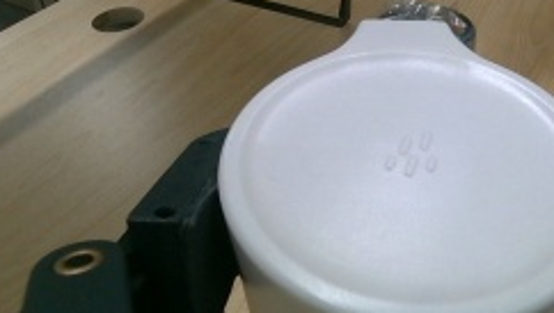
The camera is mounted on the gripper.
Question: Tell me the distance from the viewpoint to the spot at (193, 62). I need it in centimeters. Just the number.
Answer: 54

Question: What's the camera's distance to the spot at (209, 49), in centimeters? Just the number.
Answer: 56

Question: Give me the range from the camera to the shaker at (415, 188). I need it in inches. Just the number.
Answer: 3

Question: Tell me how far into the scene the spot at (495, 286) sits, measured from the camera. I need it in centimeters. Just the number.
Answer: 6

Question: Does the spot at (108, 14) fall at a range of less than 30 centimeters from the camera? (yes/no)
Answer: no

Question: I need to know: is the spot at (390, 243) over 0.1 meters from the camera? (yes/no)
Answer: no

